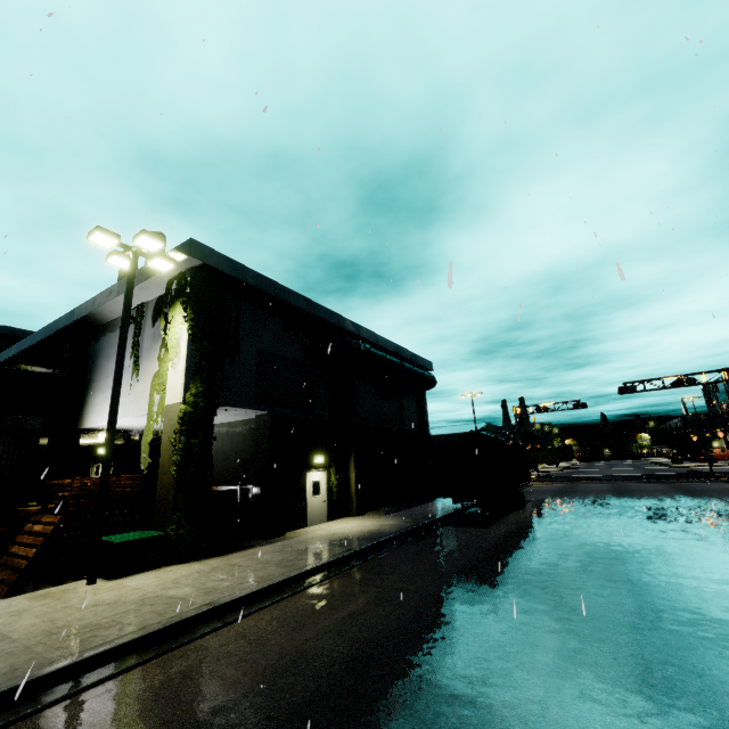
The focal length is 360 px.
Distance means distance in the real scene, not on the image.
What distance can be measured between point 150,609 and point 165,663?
199 centimetres

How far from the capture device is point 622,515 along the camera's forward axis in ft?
55.1

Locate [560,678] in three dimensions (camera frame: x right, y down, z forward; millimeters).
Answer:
(2611, 4170, 4844)

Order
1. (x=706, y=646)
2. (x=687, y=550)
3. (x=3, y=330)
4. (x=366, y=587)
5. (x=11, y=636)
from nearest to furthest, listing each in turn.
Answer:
(x=706, y=646) < (x=11, y=636) < (x=366, y=587) < (x=687, y=550) < (x=3, y=330)

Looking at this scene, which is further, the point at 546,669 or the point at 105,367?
the point at 105,367

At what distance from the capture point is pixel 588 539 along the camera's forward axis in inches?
493

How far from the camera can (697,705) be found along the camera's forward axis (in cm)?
419

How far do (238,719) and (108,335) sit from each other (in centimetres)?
1766

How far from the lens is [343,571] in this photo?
10.2 meters

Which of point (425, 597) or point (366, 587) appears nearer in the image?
point (425, 597)

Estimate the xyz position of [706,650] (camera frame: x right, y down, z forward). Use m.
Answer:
(4.98, 4.17, 5.30)

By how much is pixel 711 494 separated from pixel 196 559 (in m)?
28.5

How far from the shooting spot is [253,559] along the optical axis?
1108 cm

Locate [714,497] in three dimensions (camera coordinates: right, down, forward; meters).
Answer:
(20.25, 7.67, 21.08)

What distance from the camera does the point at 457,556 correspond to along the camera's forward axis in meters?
11.2

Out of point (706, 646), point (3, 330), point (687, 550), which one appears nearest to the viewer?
point (706, 646)

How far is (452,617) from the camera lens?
6879 millimetres

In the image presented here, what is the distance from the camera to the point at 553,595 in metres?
7.72

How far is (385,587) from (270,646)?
135 inches

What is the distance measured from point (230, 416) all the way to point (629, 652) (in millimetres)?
14499

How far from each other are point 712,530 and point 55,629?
1901cm

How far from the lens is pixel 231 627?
23.0 feet

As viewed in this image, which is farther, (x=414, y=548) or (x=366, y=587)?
(x=414, y=548)
